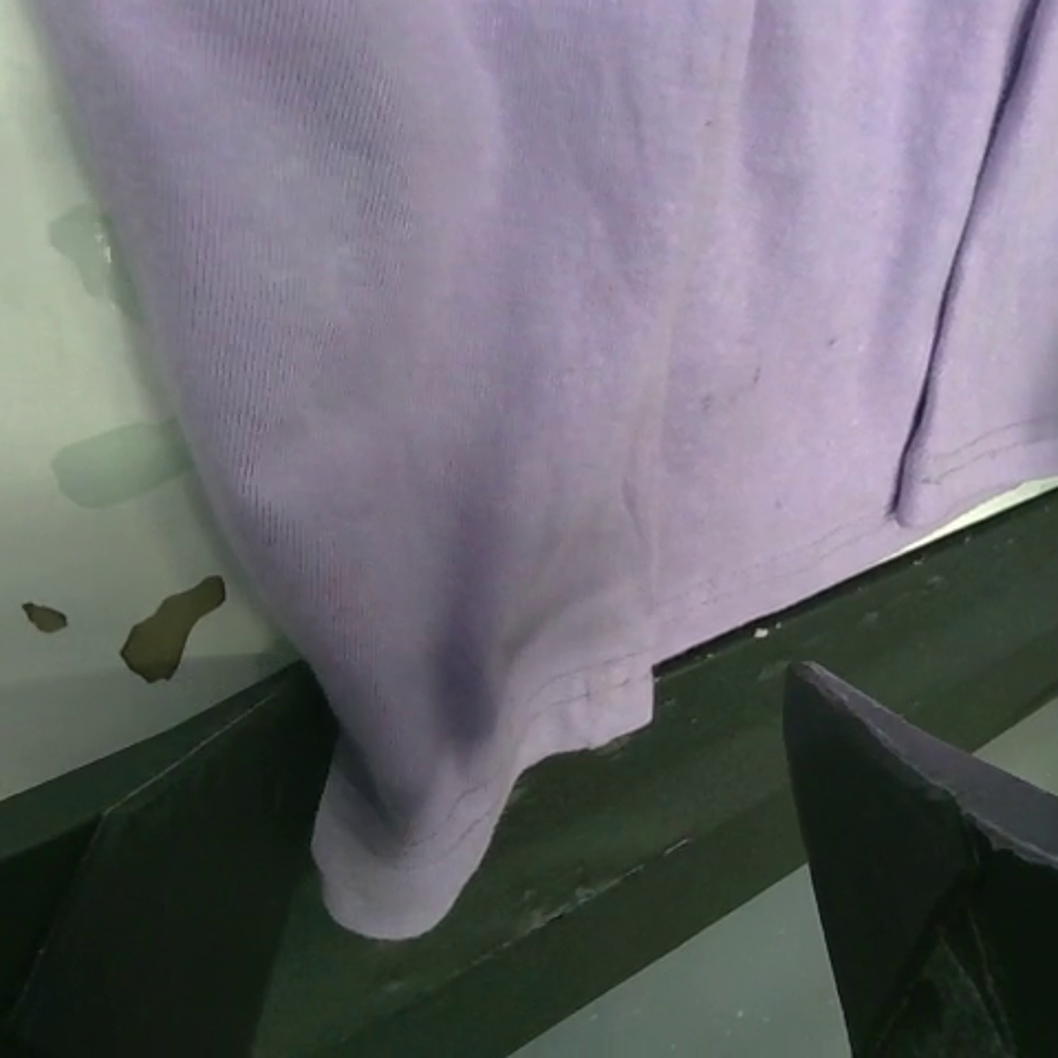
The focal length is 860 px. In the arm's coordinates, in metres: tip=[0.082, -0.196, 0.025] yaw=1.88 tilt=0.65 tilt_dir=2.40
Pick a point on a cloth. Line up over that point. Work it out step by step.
Cloth: pixel (585, 325)
Where the gripper would land: (515, 636)
Error right in the image ≈ 0.021 m
Error up in the image ≈ 0.052 m
Image right, in the arm's axes = (cos(yaw), sin(yaw)) = (cos(1.88), sin(1.88)) = (-0.304, 0.953)
Image up, in the arm's axes = (-sin(yaw), cos(yaw)) = (-0.953, -0.304)
Move = error right × image right + error up × image up = 0.021 × (-0.304, 0.953) + 0.052 × (-0.953, -0.304) = (-0.056, 0.004) m
New position = tip + move = (0.082, -0.196) + (-0.056, 0.004) = (0.026, -0.192) m
Distance to move = √((-0.056)² + 0.004²) = 0.056 m
Lined up to begin with (within 0.02 m)? 0.056 ≥ 0.02, so no
